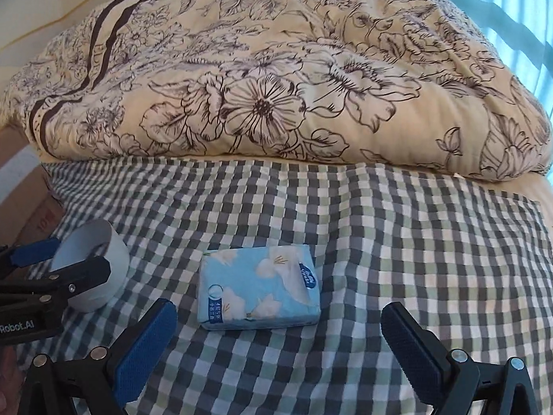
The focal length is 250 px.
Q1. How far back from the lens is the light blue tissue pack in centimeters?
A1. 14.4 centimeters.

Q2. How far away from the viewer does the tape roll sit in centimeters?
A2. 18.8 centimeters.

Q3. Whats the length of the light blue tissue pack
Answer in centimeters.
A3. 7.3 centimeters.

